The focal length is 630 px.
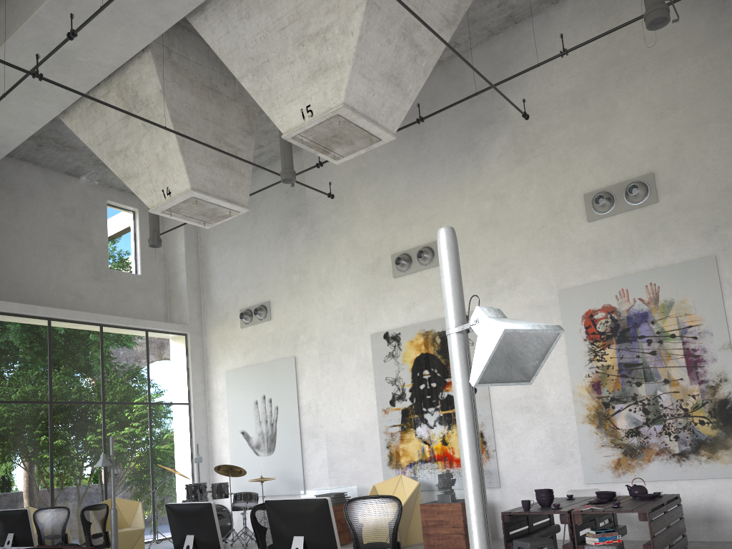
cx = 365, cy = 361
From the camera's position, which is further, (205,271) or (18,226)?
(205,271)

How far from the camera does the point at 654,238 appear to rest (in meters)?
9.15

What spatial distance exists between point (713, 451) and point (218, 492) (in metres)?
8.72

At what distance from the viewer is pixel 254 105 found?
11106 mm

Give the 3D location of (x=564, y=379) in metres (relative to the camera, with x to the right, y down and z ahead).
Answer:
(3.11, 0.27, 9.83)

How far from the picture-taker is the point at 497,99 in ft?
35.6

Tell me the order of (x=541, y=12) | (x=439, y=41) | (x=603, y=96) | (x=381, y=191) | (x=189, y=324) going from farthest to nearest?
1. (x=189, y=324)
2. (x=381, y=191)
3. (x=541, y=12)
4. (x=603, y=96)
5. (x=439, y=41)

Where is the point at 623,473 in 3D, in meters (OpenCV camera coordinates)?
(3.77, 1.64, 9.19)

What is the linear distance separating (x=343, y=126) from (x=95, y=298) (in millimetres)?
8823

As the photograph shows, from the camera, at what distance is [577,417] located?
31.7ft

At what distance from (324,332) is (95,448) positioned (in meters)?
21.2

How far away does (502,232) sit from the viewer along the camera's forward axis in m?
10.6

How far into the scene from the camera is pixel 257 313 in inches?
572

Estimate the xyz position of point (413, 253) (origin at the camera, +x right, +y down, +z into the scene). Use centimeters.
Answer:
(88, -202, 1168)

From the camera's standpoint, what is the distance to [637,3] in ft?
31.2

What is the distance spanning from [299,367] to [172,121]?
593 cm

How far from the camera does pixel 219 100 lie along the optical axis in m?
10.4

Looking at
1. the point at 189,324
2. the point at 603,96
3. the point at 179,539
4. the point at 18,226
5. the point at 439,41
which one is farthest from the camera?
the point at 189,324

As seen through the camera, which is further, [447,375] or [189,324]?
[189,324]

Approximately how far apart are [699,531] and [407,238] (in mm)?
6803

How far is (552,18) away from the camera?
10332 millimetres

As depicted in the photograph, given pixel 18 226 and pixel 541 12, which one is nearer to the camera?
pixel 541 12

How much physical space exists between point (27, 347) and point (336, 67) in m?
27.4
